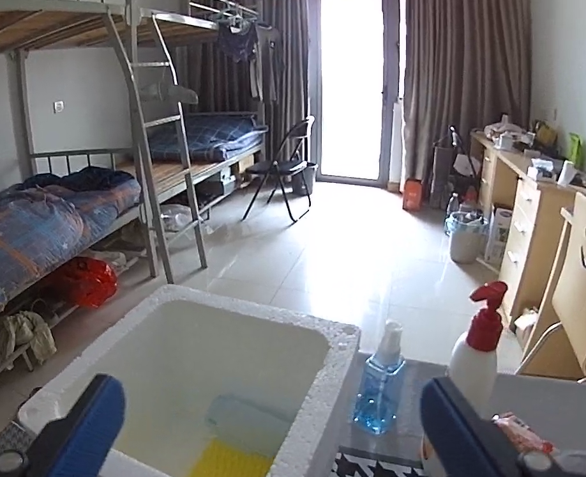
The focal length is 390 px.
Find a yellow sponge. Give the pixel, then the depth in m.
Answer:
(230, 469), 0.288 m

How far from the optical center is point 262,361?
0.963 feet

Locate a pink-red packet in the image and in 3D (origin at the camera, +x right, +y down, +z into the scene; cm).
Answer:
(523,433), at (24.4, 19.5, 31.8)

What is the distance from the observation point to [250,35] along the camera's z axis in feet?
8.70

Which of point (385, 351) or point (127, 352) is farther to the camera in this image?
point (385, 351)

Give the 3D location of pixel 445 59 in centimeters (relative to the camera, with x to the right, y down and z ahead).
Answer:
(138.0, -163.1, 308.6)

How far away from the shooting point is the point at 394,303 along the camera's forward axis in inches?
77.95

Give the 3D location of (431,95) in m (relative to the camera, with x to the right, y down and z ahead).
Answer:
(1.254, -1.304, 3.232)

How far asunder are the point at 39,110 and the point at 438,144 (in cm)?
303.9

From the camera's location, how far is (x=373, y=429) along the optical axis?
0.37m

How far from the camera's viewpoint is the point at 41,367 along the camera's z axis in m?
1.38

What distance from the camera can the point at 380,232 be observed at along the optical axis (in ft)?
9.28

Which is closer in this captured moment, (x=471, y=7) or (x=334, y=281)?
(x=334, y=281)

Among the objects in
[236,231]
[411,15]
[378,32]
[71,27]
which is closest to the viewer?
[71,27]

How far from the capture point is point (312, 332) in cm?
27.1

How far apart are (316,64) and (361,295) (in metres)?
2.49

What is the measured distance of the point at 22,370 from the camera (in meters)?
1.33

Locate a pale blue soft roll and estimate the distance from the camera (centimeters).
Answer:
[246, 411], 30.6 centimeters

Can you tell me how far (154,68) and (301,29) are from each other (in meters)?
2.03

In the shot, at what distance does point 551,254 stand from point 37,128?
10.107ft

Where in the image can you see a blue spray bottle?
(380, 379)

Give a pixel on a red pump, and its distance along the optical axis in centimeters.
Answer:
(486, 328), 26.7 centimeters
